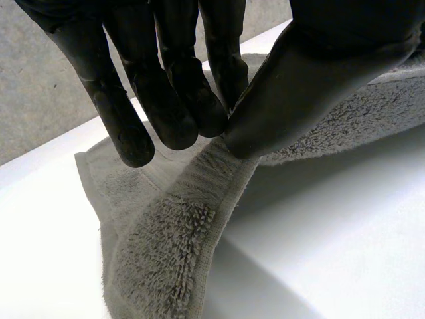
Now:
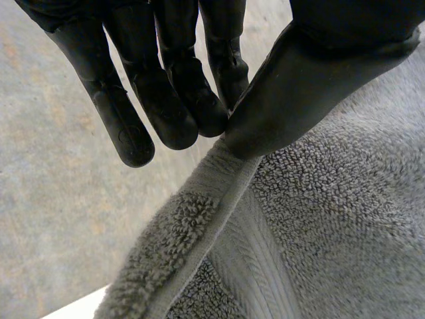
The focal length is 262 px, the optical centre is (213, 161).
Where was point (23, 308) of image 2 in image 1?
out of view
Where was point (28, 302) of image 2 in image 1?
out of view
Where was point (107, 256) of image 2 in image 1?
[17, 119]
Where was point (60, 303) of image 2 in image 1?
out of view
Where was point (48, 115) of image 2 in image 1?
out of view
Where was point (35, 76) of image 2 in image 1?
out of view
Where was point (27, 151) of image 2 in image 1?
out of view
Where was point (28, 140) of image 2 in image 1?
out of view
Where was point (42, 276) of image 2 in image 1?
out of view
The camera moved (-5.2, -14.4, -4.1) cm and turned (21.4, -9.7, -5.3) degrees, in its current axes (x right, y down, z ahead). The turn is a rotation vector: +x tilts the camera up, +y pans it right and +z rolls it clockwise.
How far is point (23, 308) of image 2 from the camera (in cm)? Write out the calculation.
In image 1: out of view, so can't triangulate
Depth ≈ 58.7 cm
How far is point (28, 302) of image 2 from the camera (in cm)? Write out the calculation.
In image 1: out of view, so can't triangulate
Depth ≈ 59.1 cm
